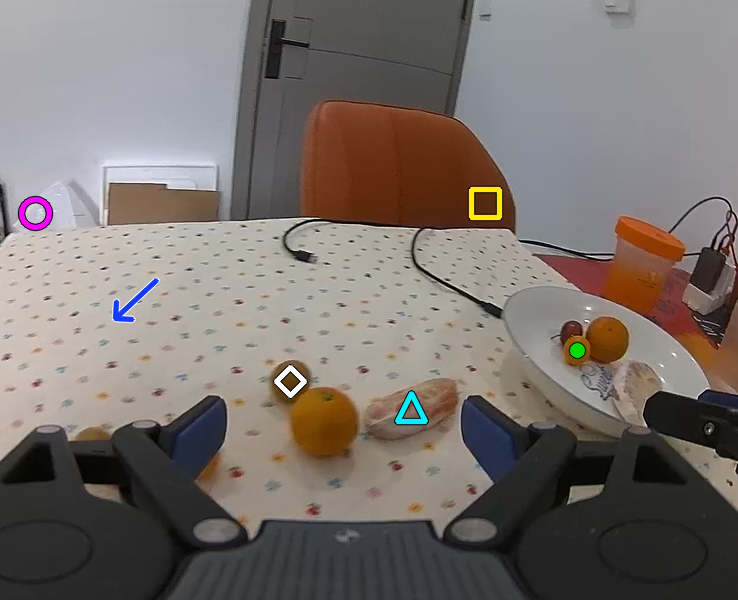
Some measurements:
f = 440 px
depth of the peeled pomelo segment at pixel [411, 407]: 26 cm
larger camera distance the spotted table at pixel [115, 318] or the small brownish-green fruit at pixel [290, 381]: the spotted table
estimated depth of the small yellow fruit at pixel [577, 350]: 34 cm
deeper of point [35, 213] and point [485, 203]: point [35, 213]
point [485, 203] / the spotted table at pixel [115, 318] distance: 69 cm
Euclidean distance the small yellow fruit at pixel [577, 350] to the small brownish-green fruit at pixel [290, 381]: 24 cm
